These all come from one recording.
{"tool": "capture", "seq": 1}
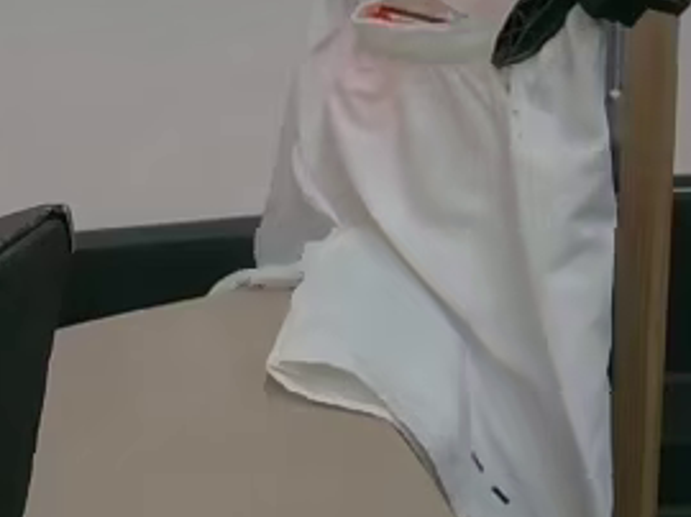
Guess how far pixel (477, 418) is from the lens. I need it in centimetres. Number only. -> 60.8
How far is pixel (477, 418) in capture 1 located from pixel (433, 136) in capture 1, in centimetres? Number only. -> 17.1
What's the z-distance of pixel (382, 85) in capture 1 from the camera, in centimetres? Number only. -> 63.3
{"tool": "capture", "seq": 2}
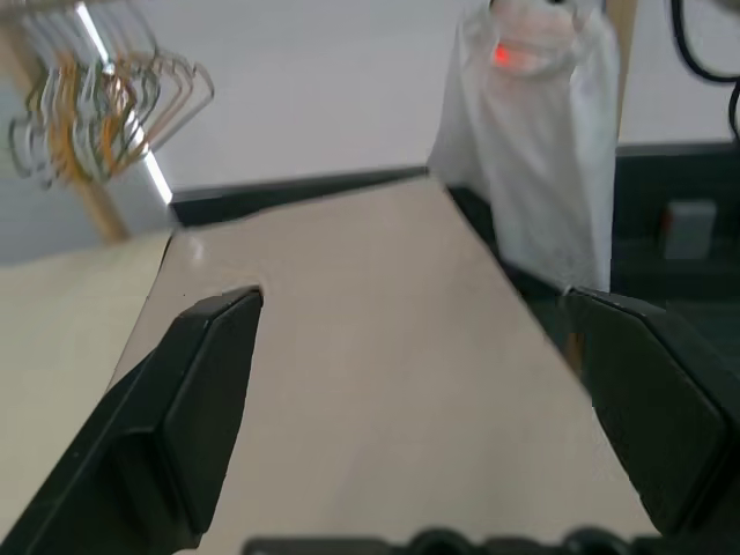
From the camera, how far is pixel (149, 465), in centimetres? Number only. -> 6.2
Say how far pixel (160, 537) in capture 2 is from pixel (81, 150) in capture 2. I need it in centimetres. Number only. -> 59.0
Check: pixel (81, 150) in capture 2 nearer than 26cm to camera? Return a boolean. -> False
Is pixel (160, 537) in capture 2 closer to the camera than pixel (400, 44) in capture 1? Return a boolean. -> True
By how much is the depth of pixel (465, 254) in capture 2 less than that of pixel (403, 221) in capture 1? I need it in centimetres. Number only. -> 14.1
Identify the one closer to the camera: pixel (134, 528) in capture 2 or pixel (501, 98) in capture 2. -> pixel (134, 528) in capture 2
